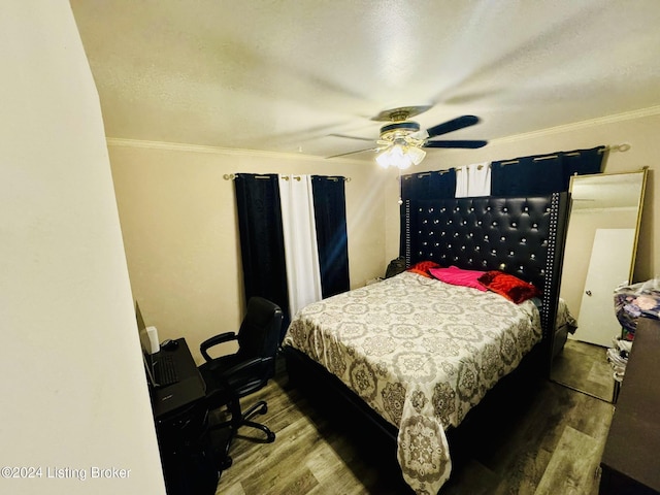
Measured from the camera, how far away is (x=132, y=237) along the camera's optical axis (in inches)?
88.2

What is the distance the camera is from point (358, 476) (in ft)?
5.26

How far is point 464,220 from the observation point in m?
3.02

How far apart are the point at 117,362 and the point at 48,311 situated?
0.73ft

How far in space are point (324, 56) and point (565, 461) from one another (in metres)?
2.72

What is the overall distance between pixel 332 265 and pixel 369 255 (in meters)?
0.79

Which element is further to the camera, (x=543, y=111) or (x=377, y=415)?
(x=543, y=111)

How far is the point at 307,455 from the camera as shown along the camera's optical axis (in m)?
1.76

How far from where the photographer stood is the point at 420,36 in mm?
1007

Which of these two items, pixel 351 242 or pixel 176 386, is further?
pixel 351 242

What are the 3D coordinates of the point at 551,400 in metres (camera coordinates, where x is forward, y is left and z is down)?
(2.09, -1.84, 1.27)

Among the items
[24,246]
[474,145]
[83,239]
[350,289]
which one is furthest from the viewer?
[350,289]

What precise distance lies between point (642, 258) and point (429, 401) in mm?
2339

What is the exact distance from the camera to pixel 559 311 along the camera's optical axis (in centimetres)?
234

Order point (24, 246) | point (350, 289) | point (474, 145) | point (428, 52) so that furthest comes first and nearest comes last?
point (350, 289) → point (474, 145) → point (428, 52) → point (24, 246)

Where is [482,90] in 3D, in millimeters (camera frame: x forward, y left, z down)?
(1521, -919, -950)

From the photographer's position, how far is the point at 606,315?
2.26 m

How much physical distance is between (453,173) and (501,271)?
1.30 meters

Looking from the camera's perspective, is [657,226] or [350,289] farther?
[350,289]

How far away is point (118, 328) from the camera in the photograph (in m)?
0.55

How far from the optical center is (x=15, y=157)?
0.31m

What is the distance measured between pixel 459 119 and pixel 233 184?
7.17 feet

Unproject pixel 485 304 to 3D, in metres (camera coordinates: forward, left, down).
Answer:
(2.24, -1.38, 0.51)
